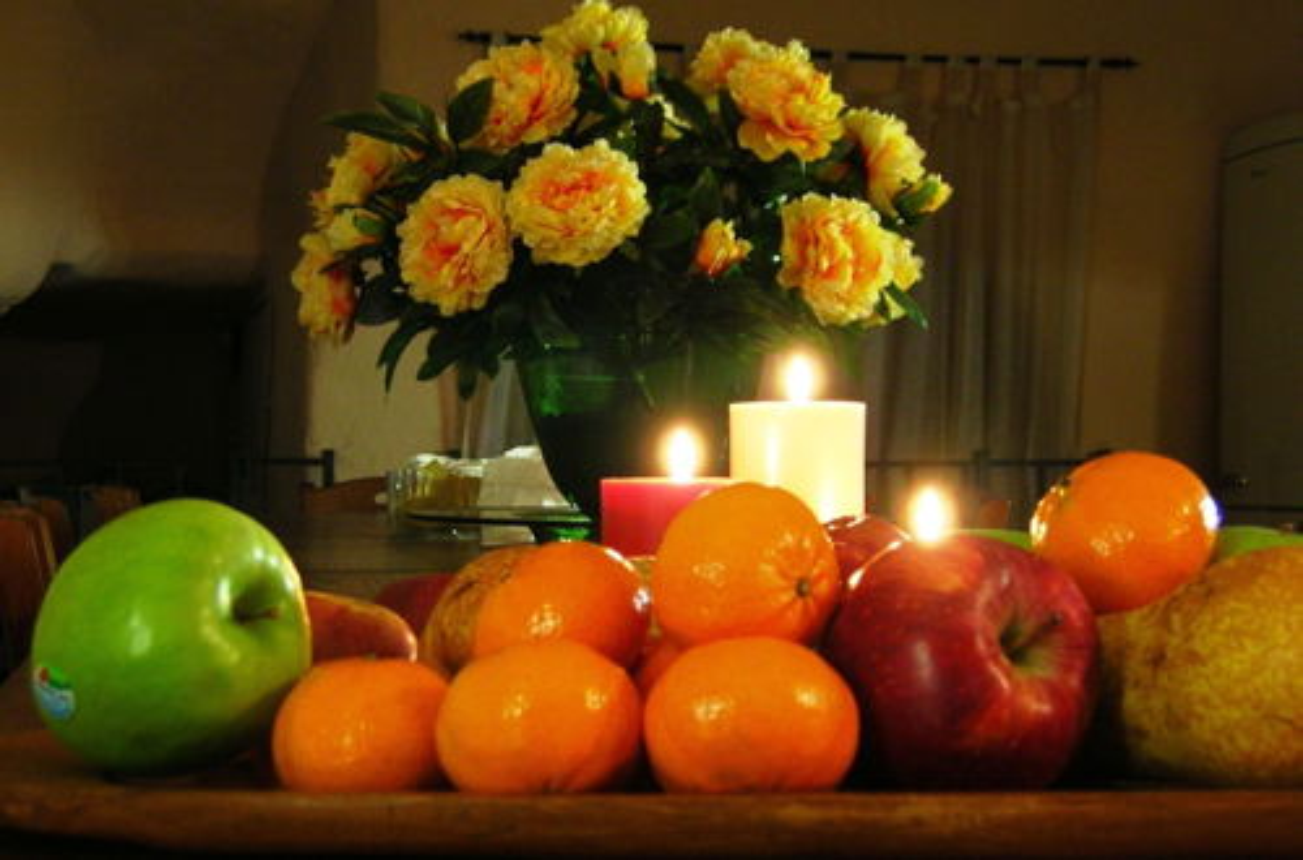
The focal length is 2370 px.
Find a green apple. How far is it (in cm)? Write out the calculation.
Location: (170, 639)
Edge pixels: (63, 741), (274, 538)
Apparent size = sqrt((274 - 63)**2 + (741 - 538)**2) = 293 px
Actual size ~ 8.8 cm
Depth = focal length * actual size / apparent size = 2370 * 8.8 / 293 = 71.2 cm
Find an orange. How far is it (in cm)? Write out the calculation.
Location: (751, 720)
Edge pixels: (644, 720), (858, 717)
Apparent size = sqrt((858 - 644)**2 + (720 - 717)**2) = 214 px
Actual size ~ 6.0 cm
Depth = focal length * actual size / apparent size = 2370 * 6.0 / 214 = 66.4 cm
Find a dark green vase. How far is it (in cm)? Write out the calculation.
Location: (629, 413)
Edge pixels: (535, 428), (754, 389)
Apparent size = sqrt((754 - 535)**2 + (428 - 389)**2) = 222 px
Actual size ~ 13.4 cm
Depth = focal length * actual size / apparent size = 2370 * 13.4 / 222 = 143.1 cm
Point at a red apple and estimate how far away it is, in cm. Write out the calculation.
Location: (968, 663)
Edge pixels: (863, 577), (1074, 749)
Apparent size = sqrt((1074 - 863)**2 + (749 - 577)**2) = 272 px
Actual size ~ 8.1 cm
Depth = focal length * actual size / apparent size = 2370 * 8.1 / 272 = 70.6 cm
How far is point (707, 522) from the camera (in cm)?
76.3
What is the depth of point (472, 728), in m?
0.66
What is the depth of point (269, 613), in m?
0.74
